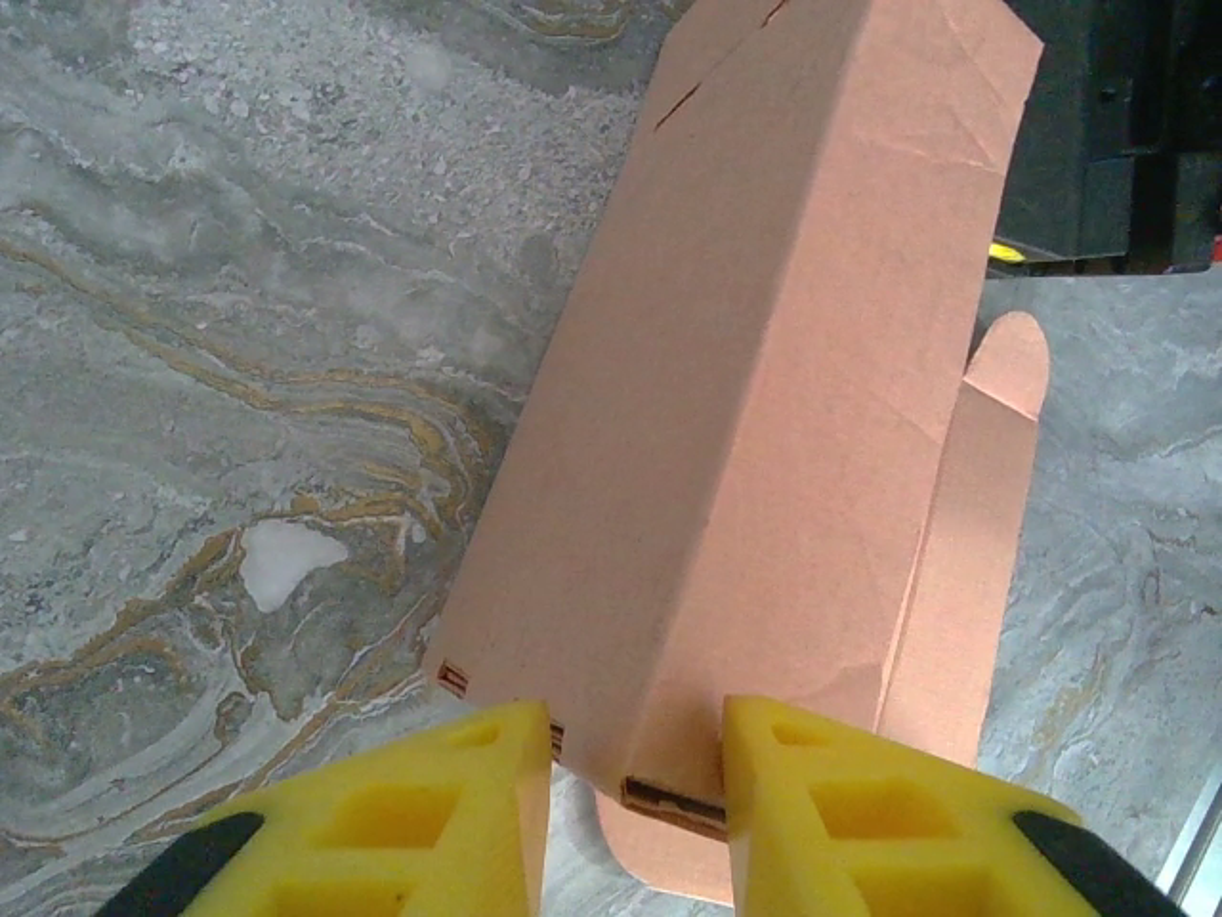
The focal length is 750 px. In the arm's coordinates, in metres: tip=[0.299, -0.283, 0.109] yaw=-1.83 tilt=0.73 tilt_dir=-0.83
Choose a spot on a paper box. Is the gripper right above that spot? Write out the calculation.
Paper box: at (764, 383)
Where the gripper would land: (630, 741)
Error right in the picture ≈ 0.019 m
Error up in the picture ≈ 0.046 m
Picture right, in the arm's axes = (cos(yaw), sin(yaw)) = (cos(-1.83), sin(-1.83)) = (-0.256, -0.967)
Picture up, in the arm's axes = (-sin(yaw), cos(yaw)) = (0.967, -0.256)
Move = error right × picture right + error up × picture up = 0.019 × (-0.256, -0.967) + 0.046 × (0.967, -0.256) = (0.040, -0.030) m
New position = tip + move = (0.299, -0.283) + (0.040, -0.030) = (0.339, -0.313) m
Length of the move = √(0.040² + (-0.030)²) = 0.050 m
Lined up (within 0.02 m)? 0.050 ≥ 0.02, so no
